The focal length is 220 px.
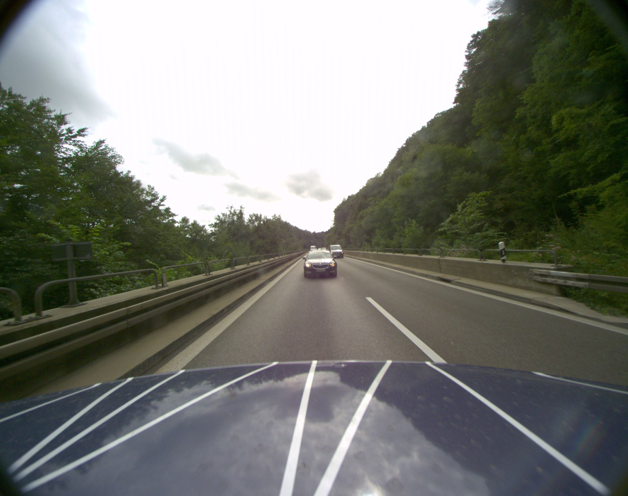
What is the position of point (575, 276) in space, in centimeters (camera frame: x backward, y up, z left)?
(-537, -63, -634)

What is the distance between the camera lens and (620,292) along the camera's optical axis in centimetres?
431

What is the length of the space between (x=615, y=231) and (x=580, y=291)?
5503mm

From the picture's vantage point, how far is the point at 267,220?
1700 inches

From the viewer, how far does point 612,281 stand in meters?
5.11

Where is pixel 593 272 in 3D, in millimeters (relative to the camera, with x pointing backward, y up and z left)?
(-6105, -619, -7709)

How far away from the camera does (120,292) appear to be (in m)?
8.46

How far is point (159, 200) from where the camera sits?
1638cm

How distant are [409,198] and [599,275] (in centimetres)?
2414

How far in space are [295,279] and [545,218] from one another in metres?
19.3

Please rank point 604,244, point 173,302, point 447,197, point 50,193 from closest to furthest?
point 173,302 → point 604,244 → point 50,193 → point 447,197

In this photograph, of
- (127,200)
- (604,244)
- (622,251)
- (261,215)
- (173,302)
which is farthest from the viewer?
(261,215)

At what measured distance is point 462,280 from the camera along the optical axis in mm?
8804

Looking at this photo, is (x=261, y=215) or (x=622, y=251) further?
(x=261, y=215)

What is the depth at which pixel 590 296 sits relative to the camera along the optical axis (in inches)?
200

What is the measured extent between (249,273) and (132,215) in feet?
34.5

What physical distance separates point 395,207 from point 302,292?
3071 centimetres

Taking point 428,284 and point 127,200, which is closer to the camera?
point 428,284

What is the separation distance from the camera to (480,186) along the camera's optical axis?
2031 centimetres

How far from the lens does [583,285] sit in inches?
191

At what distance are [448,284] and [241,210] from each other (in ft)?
116

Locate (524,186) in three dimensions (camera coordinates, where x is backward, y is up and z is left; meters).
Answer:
(-17.17, 4.96, -16.26)

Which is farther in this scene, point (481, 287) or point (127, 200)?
point (127, 200)
